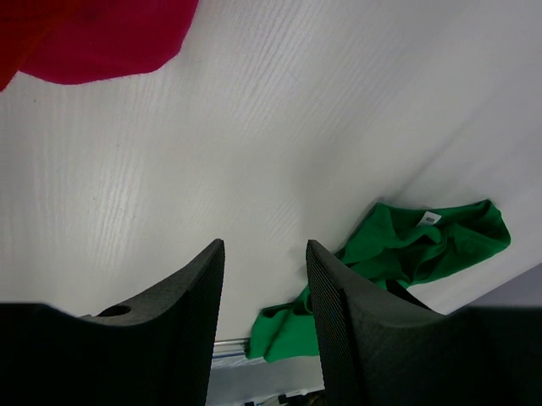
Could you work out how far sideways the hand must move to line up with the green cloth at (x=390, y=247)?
12.8cm right.
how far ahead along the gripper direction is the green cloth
10.4cm.
